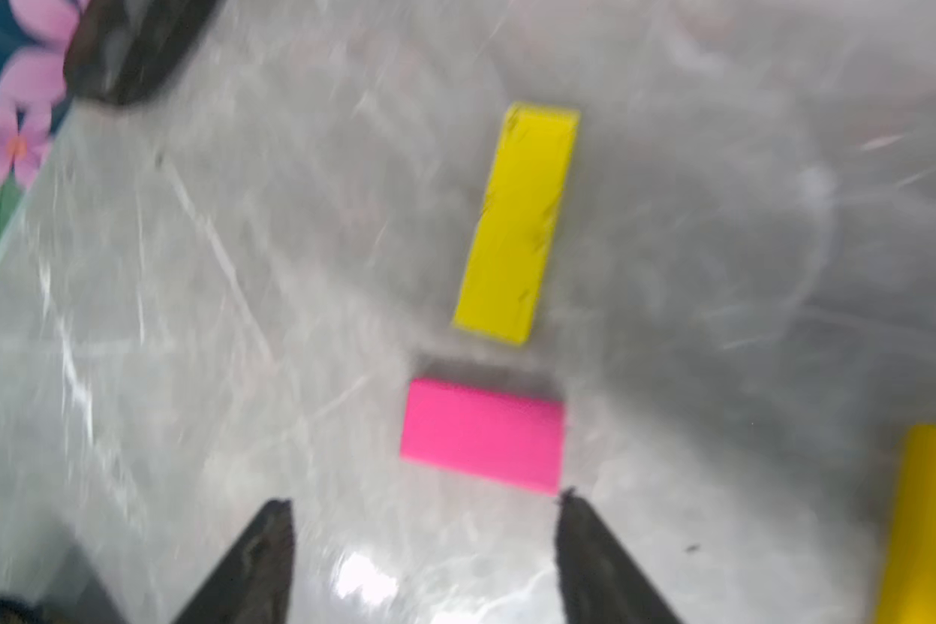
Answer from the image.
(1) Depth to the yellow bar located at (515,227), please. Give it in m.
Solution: That's 0.197 metres.
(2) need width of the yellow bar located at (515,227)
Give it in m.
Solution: 0.028 metres or so.
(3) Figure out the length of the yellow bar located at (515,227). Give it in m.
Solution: around 0.088 metres
